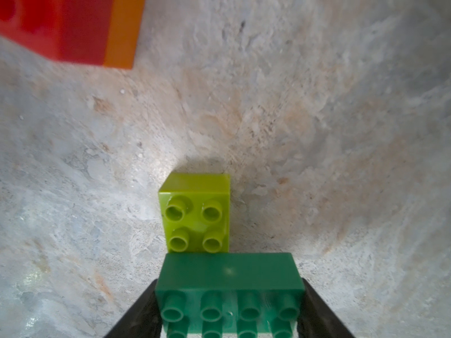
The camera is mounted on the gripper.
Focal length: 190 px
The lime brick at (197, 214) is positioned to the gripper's left.
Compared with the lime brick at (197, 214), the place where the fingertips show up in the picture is lower.
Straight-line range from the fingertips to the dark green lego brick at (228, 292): 2 centimeters.
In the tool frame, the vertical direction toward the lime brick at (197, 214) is up.
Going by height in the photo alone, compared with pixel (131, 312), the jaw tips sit higher.
